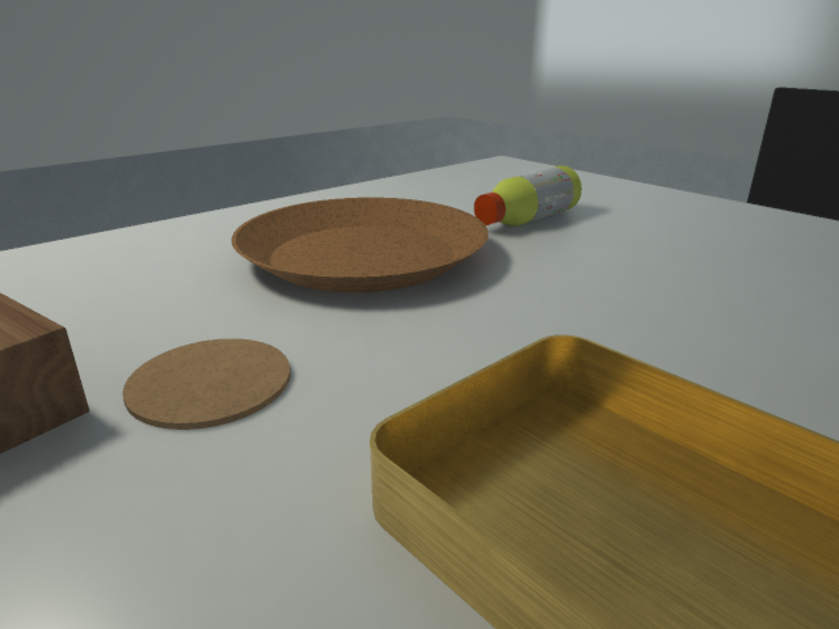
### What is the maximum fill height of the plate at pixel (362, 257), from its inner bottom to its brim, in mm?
22

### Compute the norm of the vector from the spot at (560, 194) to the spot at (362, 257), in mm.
229

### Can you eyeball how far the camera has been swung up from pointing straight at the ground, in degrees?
64

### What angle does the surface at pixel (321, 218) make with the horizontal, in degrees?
39

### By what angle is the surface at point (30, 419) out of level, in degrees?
90

